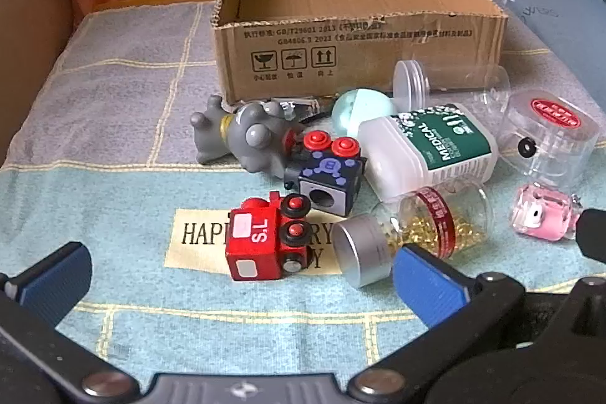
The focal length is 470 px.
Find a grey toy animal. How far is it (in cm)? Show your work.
Pixel: (257, 133)
Edge pixels: (191, 123), (295, 144)
Size in the image = √((295 − 191)² + (144 − 123)²) = 106 px
Actual size ≈ 7.5 cm
Depth = focal length × actual size ÷ size in the image = 470 × 7.5 ÷ 106 = 33.3 cm
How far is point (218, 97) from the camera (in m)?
0.35
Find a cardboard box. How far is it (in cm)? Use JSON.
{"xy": [333, 34], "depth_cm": 35.7}
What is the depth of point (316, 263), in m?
0.28
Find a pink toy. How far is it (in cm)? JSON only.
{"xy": [548, 214], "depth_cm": 25.4}
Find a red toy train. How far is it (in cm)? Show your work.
Pixel: (267, 237)
Edge pixels: (226, 235), (310, 235)
Size in the image = 310 − 226 = 84 px
Actual size ≈ 4.9 cm
Depth = focal length × actual size ÷ size in the image = 470 × 4.9 ÷ 84 = 27.4 cm
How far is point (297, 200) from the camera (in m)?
0.28
